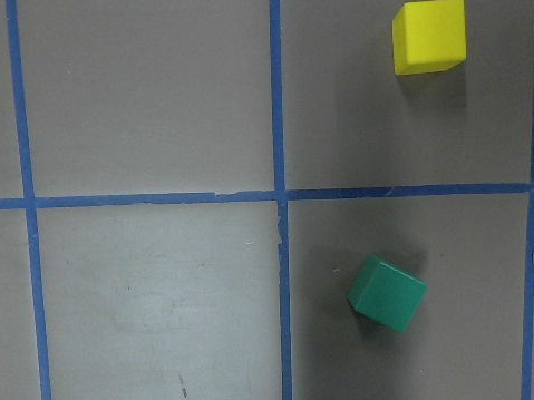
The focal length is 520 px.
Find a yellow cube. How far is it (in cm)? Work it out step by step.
Position in the image: (428, 28)
Edges: (392, 38), (465, 34)
Size in pixels = √((465 − 392)² + (38 − 34)²) = 73 px
Actual size ≈ 6.0 cm
Distance from the camera = focal length × actual size / size in pixels = 520 × 6.0 / 73 = 42.7 cm
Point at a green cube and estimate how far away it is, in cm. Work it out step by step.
Position in the image: (384, 293)
Edges: (357, 279), (416, 309)
Size in pixels = √((416 − 357)² + (309 − 279)²) = 66 px
Actual size ≈ 5.9 cm
Distance from the camera = focal length × actual size / size in pixels = 520 × 5.9 / 66 = 46.5 cm
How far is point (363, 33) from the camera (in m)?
0.47
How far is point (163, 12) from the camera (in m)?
0.47
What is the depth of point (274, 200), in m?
0.49
